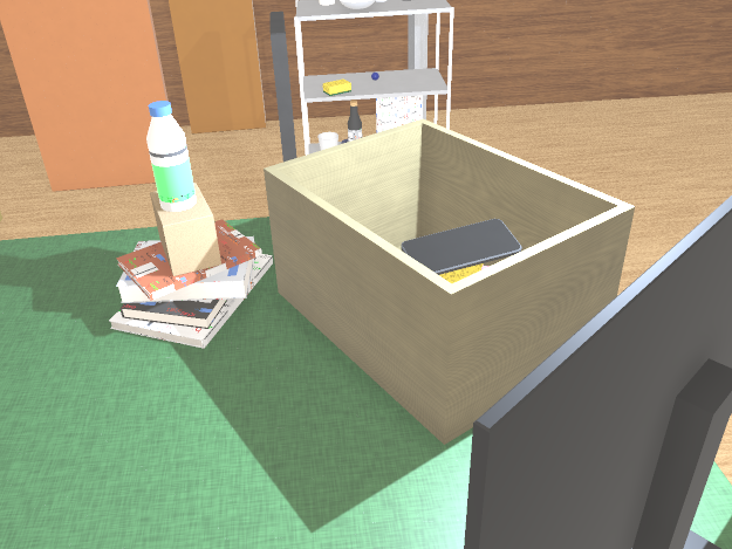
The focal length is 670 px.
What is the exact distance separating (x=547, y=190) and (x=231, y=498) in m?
0.566

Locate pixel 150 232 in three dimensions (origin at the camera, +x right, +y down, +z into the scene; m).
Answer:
(-0.411, -0.080, 1.266)

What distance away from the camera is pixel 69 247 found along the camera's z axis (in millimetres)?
1228

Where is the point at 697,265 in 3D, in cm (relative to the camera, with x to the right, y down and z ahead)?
(19.2, -0.6, 40.0)

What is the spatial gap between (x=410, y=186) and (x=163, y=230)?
16.60 inches

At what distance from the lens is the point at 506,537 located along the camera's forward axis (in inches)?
13.11

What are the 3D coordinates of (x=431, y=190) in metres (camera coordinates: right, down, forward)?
(0.110, -0.142, 1.137)

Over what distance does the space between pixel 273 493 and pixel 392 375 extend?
207mm

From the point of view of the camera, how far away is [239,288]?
1.010 meters

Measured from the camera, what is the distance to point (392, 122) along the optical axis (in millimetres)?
2731

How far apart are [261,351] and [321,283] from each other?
13.4 centimetres

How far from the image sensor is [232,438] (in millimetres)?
831

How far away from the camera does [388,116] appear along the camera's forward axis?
2700mm

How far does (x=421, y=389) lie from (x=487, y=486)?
1.731 feet

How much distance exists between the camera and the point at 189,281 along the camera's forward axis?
3.255 ft

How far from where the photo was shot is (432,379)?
784mm

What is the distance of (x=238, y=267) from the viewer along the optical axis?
1031mm

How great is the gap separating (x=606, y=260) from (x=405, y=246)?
0.259 metres
